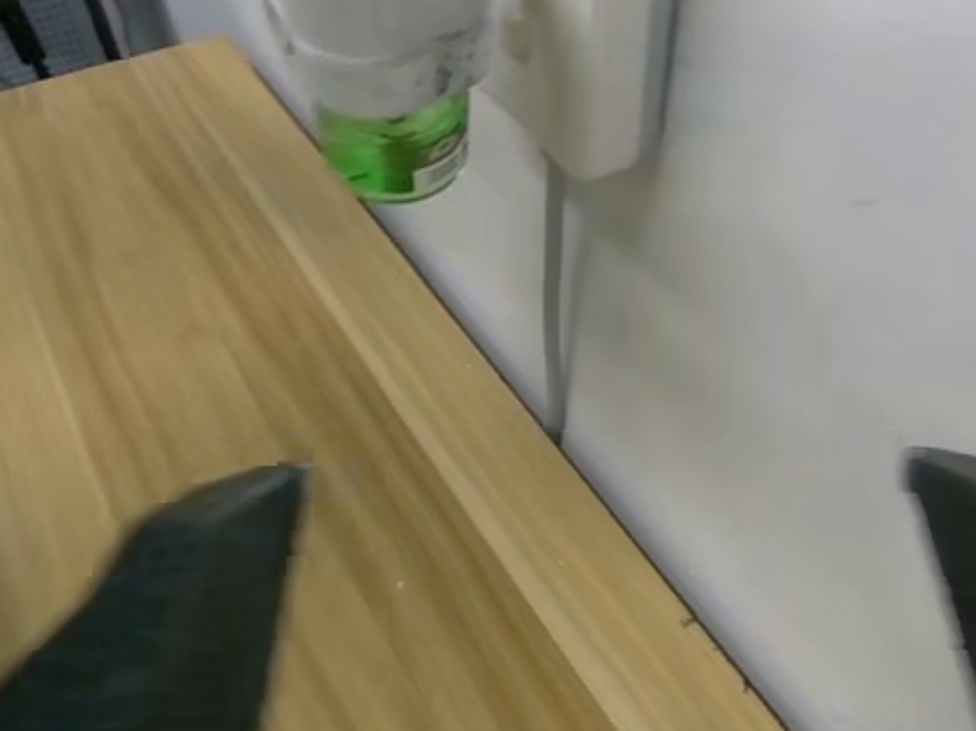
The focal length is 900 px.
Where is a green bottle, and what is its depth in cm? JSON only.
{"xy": [404, 160], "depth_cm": 23.8}
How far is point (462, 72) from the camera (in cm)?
22.0
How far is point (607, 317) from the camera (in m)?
0.374
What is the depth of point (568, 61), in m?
0.249
